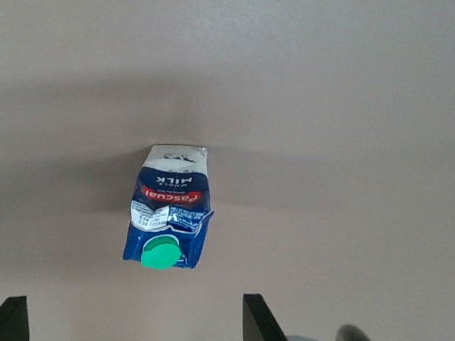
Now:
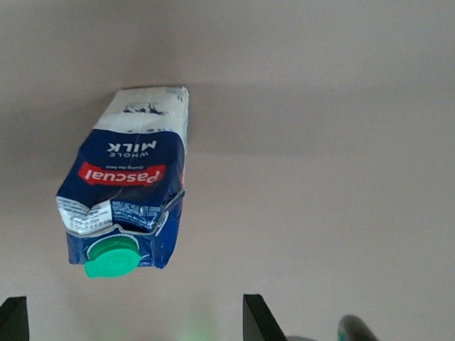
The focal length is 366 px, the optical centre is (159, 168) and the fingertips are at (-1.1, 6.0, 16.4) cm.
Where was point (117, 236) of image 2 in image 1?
[167, 236]
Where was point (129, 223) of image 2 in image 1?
[178, 225]
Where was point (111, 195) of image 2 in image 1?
[167, 204]
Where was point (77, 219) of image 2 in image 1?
[145, 217]
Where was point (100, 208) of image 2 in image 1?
[162, 210]
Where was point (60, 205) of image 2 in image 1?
[133, 207]
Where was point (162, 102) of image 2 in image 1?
[191, 154]
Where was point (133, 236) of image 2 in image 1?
[177, 238]
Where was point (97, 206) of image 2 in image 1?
[160, 209]
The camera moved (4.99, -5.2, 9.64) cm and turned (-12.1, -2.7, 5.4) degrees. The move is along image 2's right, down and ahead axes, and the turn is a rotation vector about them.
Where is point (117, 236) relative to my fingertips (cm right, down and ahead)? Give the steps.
Same point in image 1: (167, 236)
Lens distortion: small
Without the rotation = (167, 236) rotated by (12.1, 2.7, -5.4) degrees = (187, 156)
Disparity in y = 156 - 236 = -80 px
Pixels from centre = 156 - 168 = -12 px
Depth = (focal length * move down - pixels from centre * move ahead) / disparity = (366 * (-5.2) - (-12) * 9.64) / (-80) = (-1903.2 - (-115.68)) / (-80) = -1787.52 / (-80) = 22.3 cm
Right of the camera = (x - centre x) * depth / focal length = (117 - 159) * 22.3 / 366 = -2.6 cm
Down from the camera = (y - centre y) * depth / focal length = (236 - 168) * 22.3 / 366 = 4.1 cm
Offset = (right, down, depth) - fingertips = (-2.6, 4.1, 22.3) - (-1.1, 6.0, 16.4) = (-1.5, -1.9, 5.9) cm
If I closed now, would that point be between the fingertips? no
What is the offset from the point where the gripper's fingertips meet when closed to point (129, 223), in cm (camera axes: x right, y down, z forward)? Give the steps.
Same point in image 1: (178, 225)
Lens distortion: small
Without the rotation = (178, 225) rotated by (12.1, 2.7, -5.4) degrees = (197, 145)
Disparity in y = 145 - 223 = -78 px
Pixels from centre = 145 - 168 = -23 px
Depth = (focal length * move down - pixels from centre * move ahead) / disparity = (366 * (-5.2) - (-23) * 9.64) / (-78) = (-1903.2 - (-221.72)) / (-78) = -1681.48 / (-78) = 21.6 cm
Right of the camera = (x - centre x) * depth / focal length = (129 - 159) * 21.6 / 366 = -1.8 cm
Down from the camera = (y - centre y) * depth / focal length = (223 - 168) * 21.6 / 366 = 3.2 cm
Offset = (right, down, depth) - fingertips = (-1.8, 3.2, 21.6) - (-1.1, 6.0, 16.4) = (-0.7, -2.8, 5.2) cm
If I closed now, would that point be between the fingertips? no
